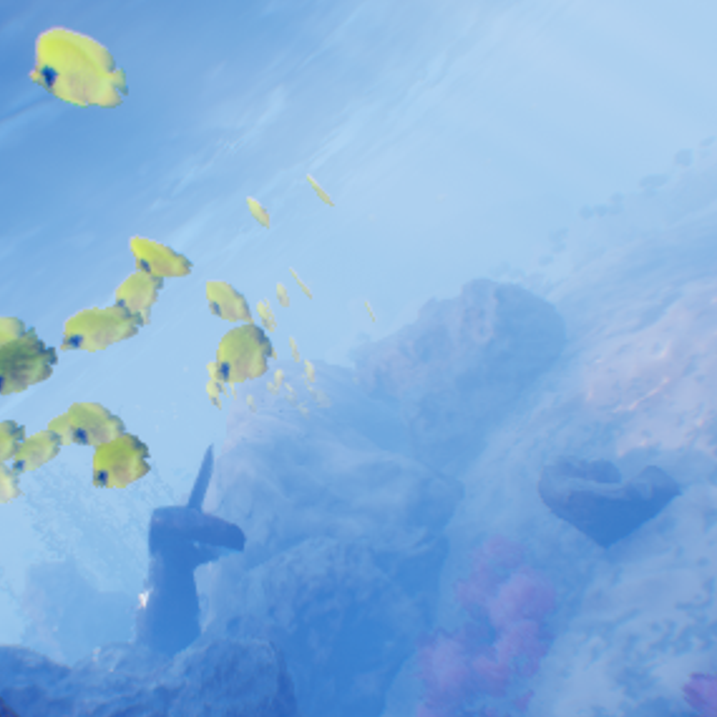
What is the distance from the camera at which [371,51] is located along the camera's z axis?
33.7 meters

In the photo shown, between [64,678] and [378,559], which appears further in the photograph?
[378,559]

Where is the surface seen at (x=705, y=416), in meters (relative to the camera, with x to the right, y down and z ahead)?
(5.79, 1.10, 15.16)

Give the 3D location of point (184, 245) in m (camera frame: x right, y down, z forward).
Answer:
(-8.79, -5.49, 39.61)

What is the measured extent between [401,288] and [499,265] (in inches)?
983

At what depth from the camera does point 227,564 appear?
18715 mm

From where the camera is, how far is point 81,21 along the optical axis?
16001 millimetres

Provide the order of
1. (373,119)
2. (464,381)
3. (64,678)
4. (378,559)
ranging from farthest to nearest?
(373,119)
(464,381)
(378,559)
(64,678)

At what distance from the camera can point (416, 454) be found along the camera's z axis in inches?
879

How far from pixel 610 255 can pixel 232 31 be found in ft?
44.0

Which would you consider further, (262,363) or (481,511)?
(481,511)

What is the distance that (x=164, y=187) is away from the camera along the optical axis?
29.2m

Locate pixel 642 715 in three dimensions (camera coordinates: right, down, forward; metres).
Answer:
(3.85, 5.03, 11.70)

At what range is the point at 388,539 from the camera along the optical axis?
1844 cm

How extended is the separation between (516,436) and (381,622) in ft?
17.5

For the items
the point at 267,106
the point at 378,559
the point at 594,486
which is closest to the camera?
the point at 594,486

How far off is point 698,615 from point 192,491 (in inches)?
339

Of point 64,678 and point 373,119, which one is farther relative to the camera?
point 373,119

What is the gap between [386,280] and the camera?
61.7 m

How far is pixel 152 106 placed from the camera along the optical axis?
72.9 feet

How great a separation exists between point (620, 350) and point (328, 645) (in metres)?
8.66

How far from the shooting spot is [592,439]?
683 inches

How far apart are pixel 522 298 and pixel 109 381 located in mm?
46340
